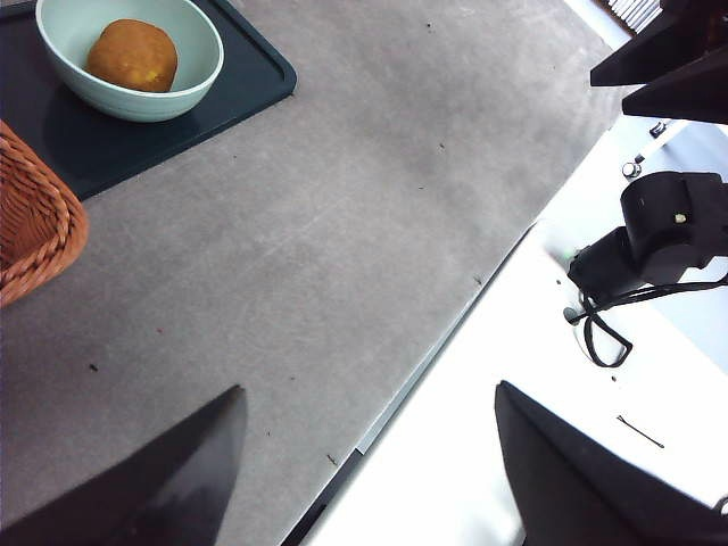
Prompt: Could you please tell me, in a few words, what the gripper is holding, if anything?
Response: Nothing; it is empty.

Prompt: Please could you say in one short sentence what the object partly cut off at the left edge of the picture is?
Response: It is a brown wicker basket.

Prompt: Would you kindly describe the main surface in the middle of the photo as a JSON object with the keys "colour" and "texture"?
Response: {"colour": "grey", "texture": "mottled"}

Prompt: Depth of the spot at pixel (546, 377) from the viewer? A rough figure will do.
Response: 46 cm.

